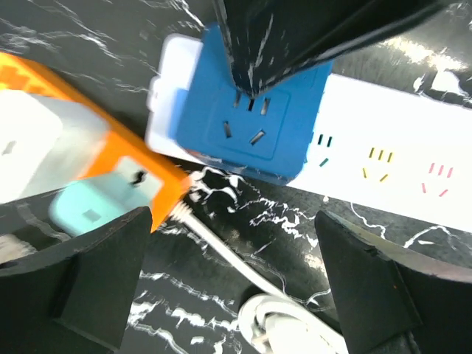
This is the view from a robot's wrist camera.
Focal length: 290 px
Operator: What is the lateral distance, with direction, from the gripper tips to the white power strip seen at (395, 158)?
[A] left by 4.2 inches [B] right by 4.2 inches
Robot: [B] right by 4.2 inches
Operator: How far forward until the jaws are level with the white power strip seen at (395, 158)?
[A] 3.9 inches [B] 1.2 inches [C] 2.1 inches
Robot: [C] 2.1 inches
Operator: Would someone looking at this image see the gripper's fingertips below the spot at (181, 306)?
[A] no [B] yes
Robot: [A] no
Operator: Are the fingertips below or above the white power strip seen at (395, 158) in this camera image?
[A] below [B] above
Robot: [A] below
